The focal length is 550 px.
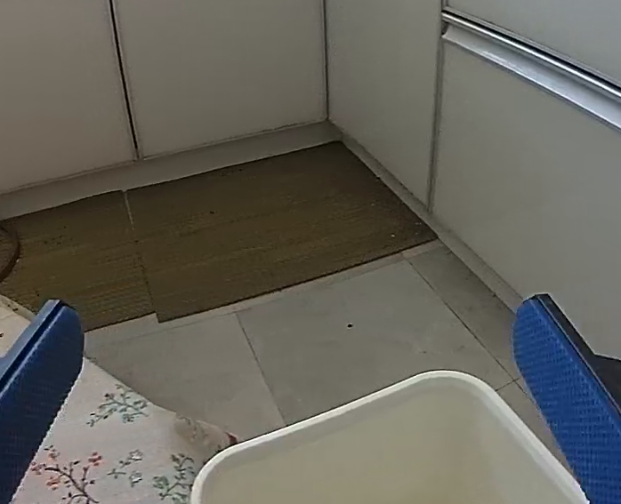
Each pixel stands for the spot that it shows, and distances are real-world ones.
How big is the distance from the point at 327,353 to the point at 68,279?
45.7 centimetres

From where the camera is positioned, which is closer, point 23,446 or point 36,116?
point 23,446

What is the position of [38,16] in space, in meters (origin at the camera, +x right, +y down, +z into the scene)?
(-0.458, -0.378, 0.774)

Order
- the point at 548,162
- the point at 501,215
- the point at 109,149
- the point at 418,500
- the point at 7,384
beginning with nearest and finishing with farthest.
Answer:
the point at 7,384 → the point at 418,500 → the point at 548,162 → the point at 501,215 → the point at 109,149

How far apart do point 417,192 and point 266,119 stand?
37.2 cm

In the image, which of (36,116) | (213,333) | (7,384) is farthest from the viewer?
(36,116)

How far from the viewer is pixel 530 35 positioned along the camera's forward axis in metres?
0.519

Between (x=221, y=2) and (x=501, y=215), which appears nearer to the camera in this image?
(x=501, y=215)

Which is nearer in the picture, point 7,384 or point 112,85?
point 7,384

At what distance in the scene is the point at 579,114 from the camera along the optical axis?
49.1cm

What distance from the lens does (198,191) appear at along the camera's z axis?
3.501 feet

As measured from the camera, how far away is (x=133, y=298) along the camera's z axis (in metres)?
0.841

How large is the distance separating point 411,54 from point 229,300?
0.460 m

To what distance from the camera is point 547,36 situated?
19.54 inches

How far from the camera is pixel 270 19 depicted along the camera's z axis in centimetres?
94.3

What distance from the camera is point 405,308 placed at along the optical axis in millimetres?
810

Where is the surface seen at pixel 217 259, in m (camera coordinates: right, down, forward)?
(-0.155, 0.014, 0.911)

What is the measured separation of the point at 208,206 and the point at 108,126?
24.3cm

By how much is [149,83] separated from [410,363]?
653 mm

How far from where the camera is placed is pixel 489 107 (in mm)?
626

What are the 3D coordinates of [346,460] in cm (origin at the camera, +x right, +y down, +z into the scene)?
(2.8, 16.1, 40.0)

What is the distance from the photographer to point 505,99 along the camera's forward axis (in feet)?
1.945

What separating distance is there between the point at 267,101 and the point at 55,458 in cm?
83.9
